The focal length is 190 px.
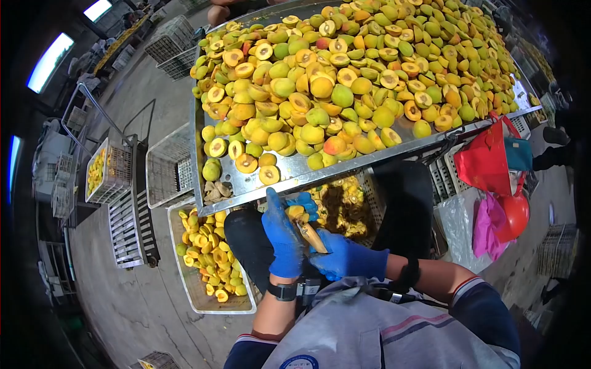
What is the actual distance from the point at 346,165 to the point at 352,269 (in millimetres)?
275

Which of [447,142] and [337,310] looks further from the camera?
[447,142]

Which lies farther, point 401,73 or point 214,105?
point 214,105

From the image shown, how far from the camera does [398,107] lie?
0.49 meters

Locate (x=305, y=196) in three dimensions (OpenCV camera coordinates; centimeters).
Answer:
(0.9, 1.7, 33.8)

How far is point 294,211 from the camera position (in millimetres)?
332

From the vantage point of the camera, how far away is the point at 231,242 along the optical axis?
1.455ft

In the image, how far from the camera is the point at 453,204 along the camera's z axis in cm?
57.6

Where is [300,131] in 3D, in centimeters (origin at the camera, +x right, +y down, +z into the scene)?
(0.1, -15.0, 49.7)

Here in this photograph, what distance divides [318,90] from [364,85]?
137 millimetres

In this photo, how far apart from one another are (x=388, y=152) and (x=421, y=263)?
0.30 metres

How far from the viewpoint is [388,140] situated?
1.535 ft

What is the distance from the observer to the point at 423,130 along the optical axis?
0.48m

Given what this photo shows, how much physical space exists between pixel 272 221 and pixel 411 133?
528 mm

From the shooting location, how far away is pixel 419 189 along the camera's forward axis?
391 mm

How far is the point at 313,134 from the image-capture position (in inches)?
18.37

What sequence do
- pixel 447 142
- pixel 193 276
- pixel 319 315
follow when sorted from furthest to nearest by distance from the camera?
pixel 193 276 → pixel 447 142 → pixel 319 315

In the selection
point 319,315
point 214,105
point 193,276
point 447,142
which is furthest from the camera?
point 193,276

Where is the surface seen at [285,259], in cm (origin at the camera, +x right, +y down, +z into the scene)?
(-2.5, 12.5, 30.6)

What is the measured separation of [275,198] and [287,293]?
17.2 cm

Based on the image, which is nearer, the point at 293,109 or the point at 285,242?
the point at 285,242

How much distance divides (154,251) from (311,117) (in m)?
1.47

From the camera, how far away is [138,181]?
4.244ft
